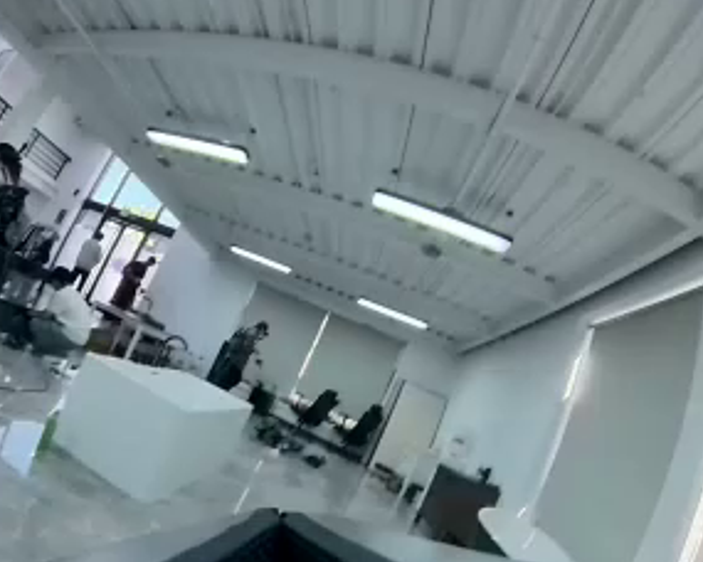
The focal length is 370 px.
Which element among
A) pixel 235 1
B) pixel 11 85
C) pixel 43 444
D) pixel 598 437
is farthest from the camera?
pixel 11 85

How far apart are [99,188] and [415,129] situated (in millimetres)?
4511

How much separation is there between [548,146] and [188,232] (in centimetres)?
445.6

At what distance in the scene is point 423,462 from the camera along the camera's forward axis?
16.606 feet

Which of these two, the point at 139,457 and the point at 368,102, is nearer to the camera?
the point at 139,457

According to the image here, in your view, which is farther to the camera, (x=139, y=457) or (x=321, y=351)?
(x=321, y=351)

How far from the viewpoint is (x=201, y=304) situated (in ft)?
15.713

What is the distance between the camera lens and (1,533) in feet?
2.364

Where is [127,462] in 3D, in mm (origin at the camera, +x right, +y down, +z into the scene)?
(-1138, 931, 1546)

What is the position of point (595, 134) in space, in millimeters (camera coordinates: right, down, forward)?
(1497, -906, 2117)

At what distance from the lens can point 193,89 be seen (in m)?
3.073

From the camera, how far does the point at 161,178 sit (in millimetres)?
4403

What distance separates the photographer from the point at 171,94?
3206mm

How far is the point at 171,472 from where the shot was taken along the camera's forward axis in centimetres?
169.6

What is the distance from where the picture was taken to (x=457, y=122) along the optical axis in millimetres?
2555

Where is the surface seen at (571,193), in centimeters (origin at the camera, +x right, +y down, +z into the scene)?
(164.9, -67.3, 270.4)

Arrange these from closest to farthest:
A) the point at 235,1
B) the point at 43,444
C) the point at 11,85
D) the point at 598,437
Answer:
the point at 43,444 → the point at 235,1 → the point at 598,437 → the point at 11,85

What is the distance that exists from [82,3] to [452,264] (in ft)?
14.417

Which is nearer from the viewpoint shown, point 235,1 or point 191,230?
point 235,1

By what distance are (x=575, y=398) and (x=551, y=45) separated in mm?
2857

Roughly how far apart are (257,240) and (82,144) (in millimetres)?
3159

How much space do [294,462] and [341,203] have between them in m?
3.075

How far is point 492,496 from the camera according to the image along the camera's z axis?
329.7 centimetres
